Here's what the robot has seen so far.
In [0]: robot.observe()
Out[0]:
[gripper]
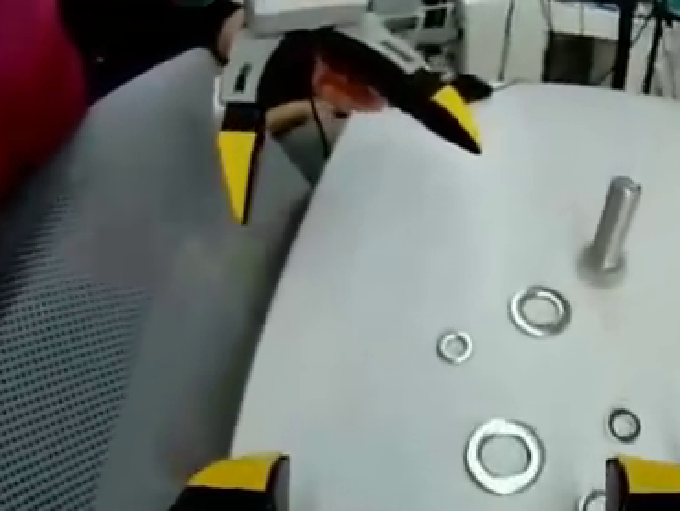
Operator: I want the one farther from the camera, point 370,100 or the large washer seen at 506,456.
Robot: point 370,100
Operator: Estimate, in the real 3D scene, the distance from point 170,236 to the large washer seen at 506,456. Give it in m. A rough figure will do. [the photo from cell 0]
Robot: 0.22 m
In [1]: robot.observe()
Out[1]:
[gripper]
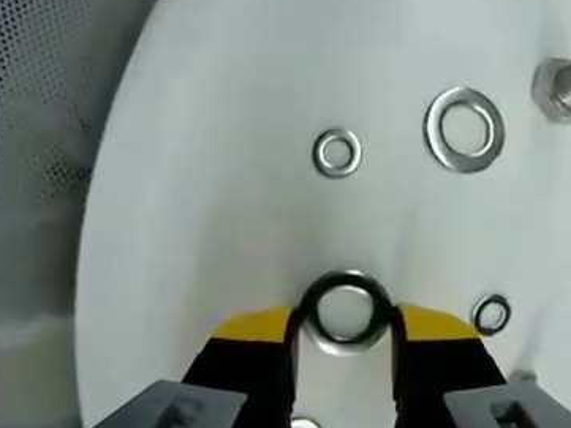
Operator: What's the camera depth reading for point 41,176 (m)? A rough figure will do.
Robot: 0.16 m
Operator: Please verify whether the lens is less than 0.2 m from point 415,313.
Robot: yep
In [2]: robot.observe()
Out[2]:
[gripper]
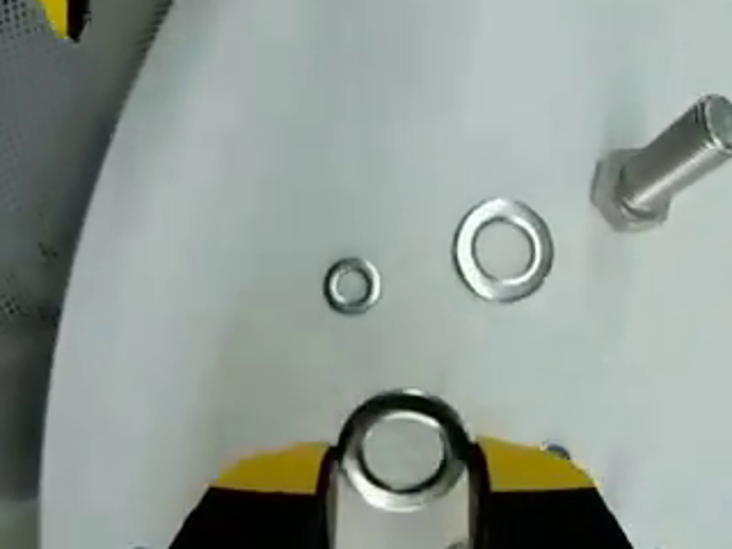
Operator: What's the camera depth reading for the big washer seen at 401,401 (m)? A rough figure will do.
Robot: 0.13 m
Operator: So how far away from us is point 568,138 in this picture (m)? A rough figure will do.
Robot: 0.17 m
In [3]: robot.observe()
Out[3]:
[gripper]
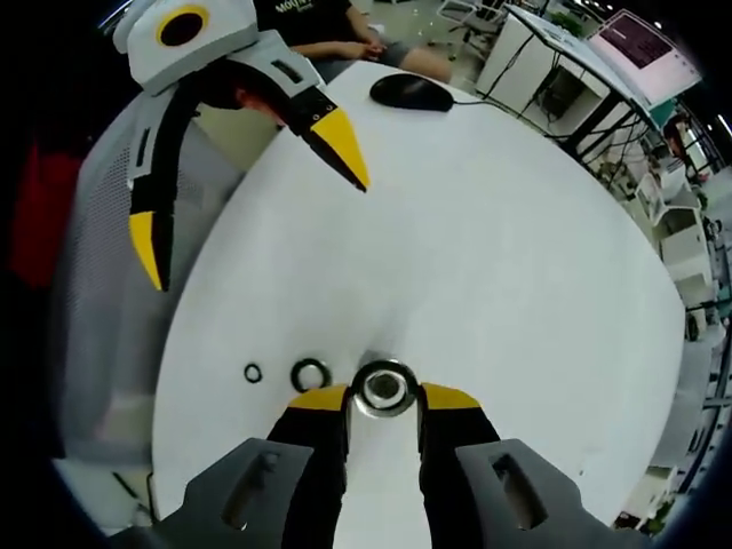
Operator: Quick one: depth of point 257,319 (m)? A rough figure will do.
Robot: 0.20 m
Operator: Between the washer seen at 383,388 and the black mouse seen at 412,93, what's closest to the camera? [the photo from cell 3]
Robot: the washer
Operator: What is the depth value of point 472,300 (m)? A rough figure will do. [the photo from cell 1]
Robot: 0.12 m
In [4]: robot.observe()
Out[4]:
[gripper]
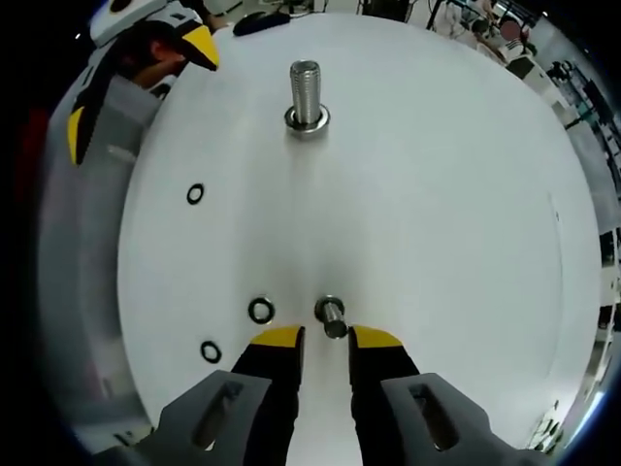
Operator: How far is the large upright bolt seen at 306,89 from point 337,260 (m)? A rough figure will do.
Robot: 0.12 m
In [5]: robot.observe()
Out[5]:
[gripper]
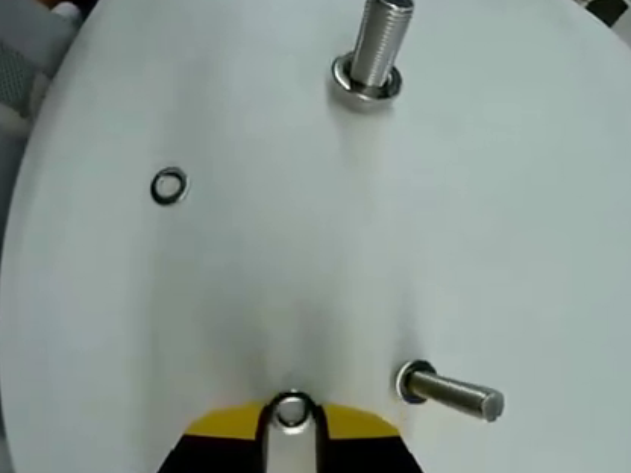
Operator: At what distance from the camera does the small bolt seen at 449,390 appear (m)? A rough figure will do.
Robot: 0.09 m
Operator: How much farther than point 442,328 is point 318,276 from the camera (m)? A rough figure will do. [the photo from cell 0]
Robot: 0.05 m
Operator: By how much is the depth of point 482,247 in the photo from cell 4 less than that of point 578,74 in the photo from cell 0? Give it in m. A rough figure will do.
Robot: 1.51 m
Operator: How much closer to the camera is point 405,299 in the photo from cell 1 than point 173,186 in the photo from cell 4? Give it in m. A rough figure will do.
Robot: 0.03 m
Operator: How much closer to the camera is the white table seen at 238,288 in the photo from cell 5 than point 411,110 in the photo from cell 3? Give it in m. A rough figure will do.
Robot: 0.13 m
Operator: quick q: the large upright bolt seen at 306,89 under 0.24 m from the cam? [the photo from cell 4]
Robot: yep
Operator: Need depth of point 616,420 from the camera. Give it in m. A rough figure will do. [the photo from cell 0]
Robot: 0.14 m
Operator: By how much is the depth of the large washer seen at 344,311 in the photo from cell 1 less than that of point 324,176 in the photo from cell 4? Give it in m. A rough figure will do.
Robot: 0.02 m
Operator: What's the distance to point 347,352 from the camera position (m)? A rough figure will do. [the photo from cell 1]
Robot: 0.13 m
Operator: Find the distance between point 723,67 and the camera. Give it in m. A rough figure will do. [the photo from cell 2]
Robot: 0.18 m
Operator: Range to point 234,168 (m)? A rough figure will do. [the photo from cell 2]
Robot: 0.18 m
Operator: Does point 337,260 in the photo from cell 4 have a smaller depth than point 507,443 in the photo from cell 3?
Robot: nope
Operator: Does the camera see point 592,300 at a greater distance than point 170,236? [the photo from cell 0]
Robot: nope
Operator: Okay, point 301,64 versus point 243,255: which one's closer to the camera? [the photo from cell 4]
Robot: point 301,64
